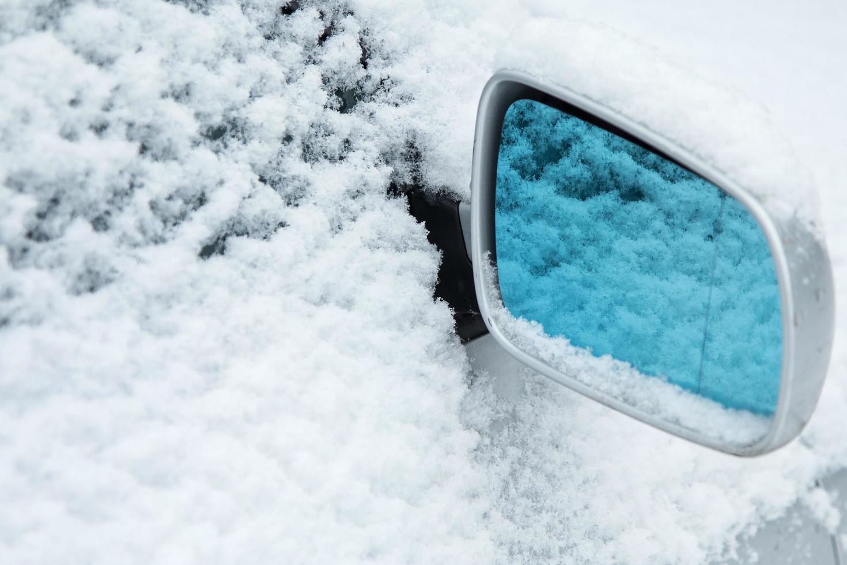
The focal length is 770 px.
The glass under snow near (635, 260) is at a depth of 43.7 cm.
The black plastic mirror base near (450, 259) is at a depth of 51.2 cm.
The mirror housing near (776, 229) is at a depth of 35.3 cm.
Measured along its longest side, the glass under snow near (635, 260) is about 20.5 cm.
The estimated distance from the black plastic mirror base near (450, 259) to the mirror housing near (776, 229) is 21.4 cm.
